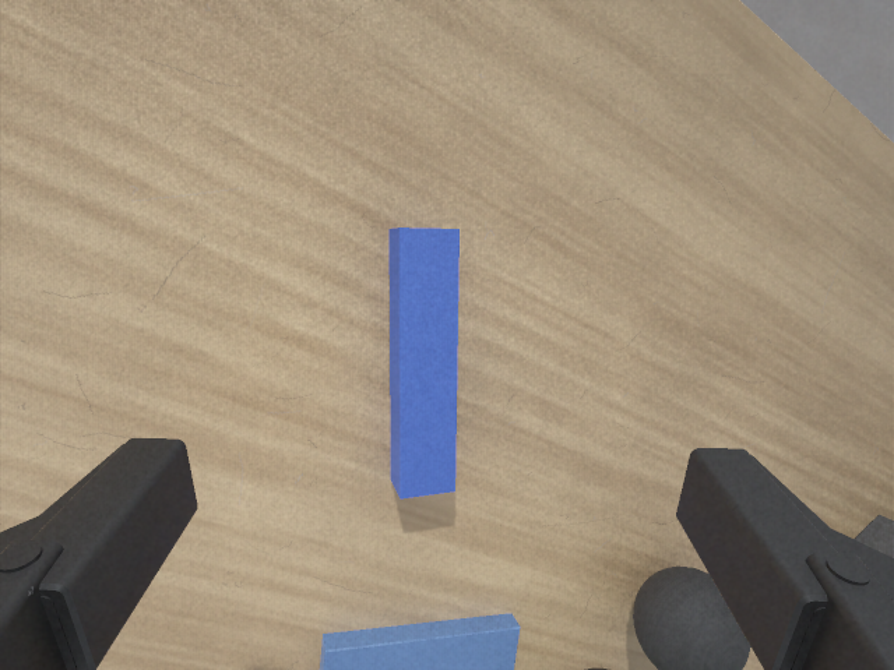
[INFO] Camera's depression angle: 70°
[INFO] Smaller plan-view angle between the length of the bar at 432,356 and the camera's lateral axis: 89°
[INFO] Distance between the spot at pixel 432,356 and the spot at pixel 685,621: 139 millimetres
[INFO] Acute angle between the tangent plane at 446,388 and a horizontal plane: 0°
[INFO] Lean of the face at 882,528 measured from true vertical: 0°
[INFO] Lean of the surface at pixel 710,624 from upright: 47°
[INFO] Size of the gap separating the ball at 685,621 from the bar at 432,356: 98 millimetres
